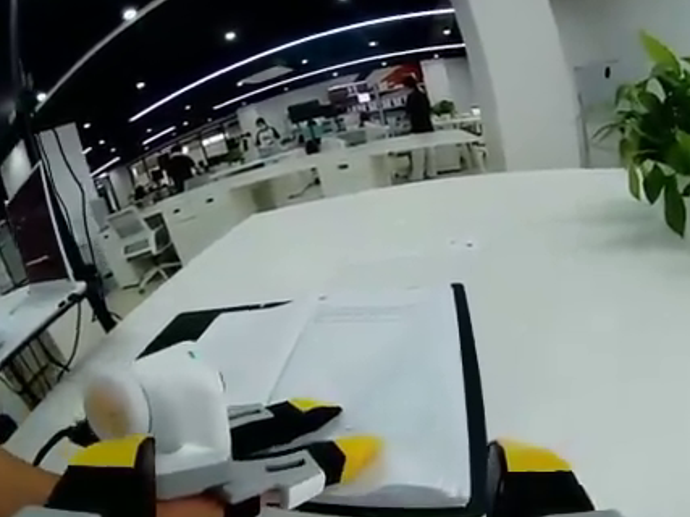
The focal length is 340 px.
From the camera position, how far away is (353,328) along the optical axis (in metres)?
0.392

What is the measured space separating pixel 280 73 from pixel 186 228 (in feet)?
13.799

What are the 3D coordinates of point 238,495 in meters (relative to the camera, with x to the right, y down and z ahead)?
(-0.057, 0.130, 0.149)

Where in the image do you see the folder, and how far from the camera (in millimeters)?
(382, 372), 309 millimeters

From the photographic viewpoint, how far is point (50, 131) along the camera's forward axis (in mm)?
3175

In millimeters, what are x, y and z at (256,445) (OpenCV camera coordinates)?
(-63, 135, 216)

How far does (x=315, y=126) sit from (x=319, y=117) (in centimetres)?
18.8

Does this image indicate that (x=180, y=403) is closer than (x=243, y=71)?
Yes

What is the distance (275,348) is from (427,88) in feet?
21.661

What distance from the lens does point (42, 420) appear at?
334 mm

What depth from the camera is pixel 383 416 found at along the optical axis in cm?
25.6

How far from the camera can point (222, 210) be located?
2.641m

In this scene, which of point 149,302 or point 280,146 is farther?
point 280,146

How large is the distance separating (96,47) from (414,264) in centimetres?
377.5

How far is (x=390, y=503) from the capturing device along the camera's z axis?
0.188 meters

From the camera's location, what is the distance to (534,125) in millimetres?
2287

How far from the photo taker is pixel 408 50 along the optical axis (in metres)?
5.426

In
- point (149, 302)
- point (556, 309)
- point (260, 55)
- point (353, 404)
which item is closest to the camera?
point (353, 404)
